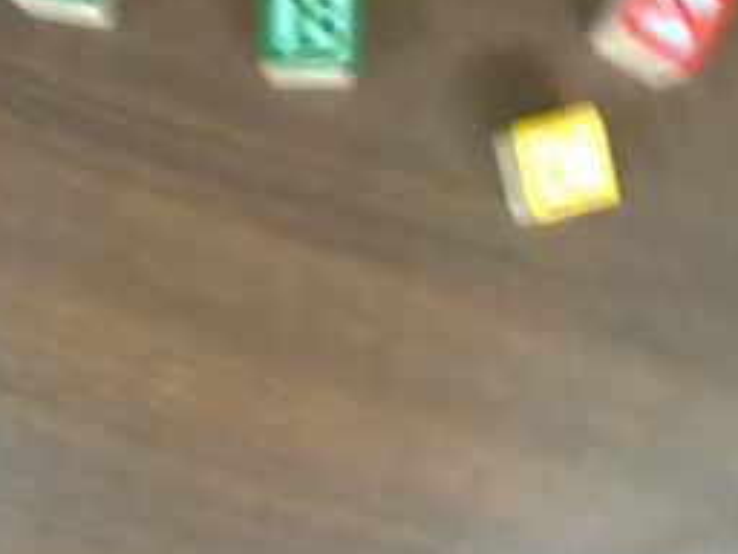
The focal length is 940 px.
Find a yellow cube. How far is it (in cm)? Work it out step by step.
Pixel: (554, 142)
Endpoints: (502, 179), (611, 151)
Apparent size = √((611 - 502)² + (179 - 151)²) = 113 px
Physical size ≈ 3.8 cm
Depth = focal length × physical size / apparent size = 940 × 3.8 / 113 = 31.6 cm
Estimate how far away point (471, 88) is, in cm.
34.1
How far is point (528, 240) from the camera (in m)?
0.351
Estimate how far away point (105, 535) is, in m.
0.359
